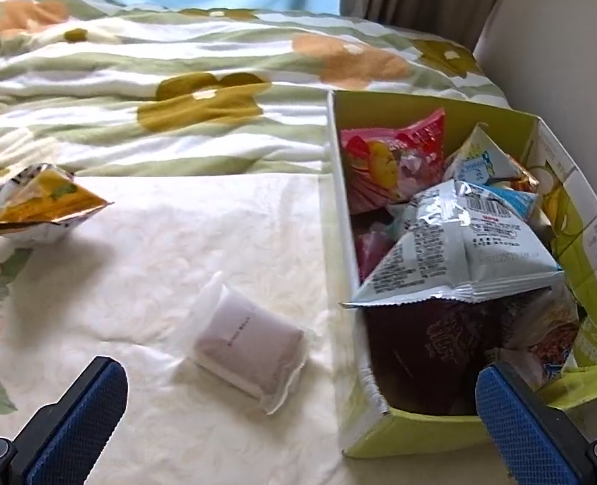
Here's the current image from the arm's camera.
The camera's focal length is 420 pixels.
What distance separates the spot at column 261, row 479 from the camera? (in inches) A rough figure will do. 11in.
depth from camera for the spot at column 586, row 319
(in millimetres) 312mm.
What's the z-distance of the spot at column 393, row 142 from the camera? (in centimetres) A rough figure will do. 37cm.
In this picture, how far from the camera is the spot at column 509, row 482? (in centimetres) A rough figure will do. 28cm.
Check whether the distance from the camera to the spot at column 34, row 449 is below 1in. No.
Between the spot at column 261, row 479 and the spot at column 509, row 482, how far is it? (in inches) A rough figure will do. 8in.
